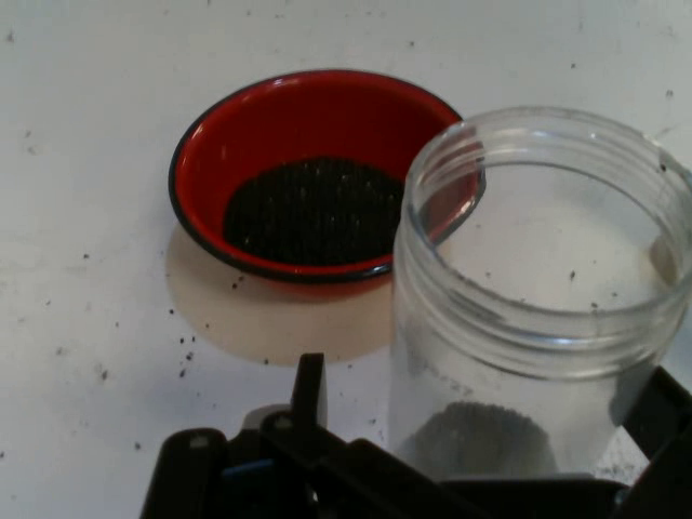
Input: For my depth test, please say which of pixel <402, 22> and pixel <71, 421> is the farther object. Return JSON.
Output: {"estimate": "pixel <402, 22>"}
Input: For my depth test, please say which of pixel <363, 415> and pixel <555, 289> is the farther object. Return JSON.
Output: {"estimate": "pixel <555, 289>"}
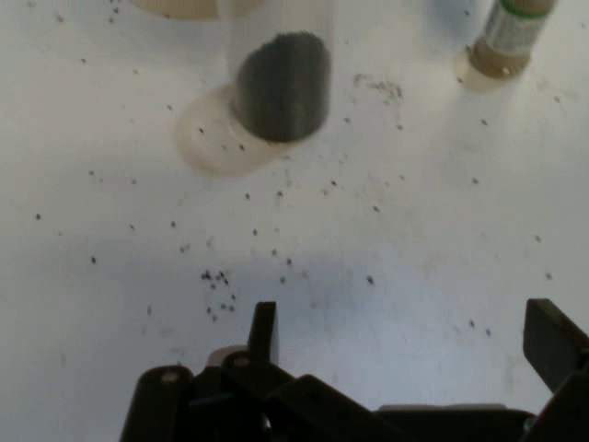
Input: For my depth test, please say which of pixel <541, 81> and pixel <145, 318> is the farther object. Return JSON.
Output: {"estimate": "pixel <541, 81>"}
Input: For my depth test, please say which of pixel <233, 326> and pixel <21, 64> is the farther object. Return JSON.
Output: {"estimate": "pixel <21, 64>"}
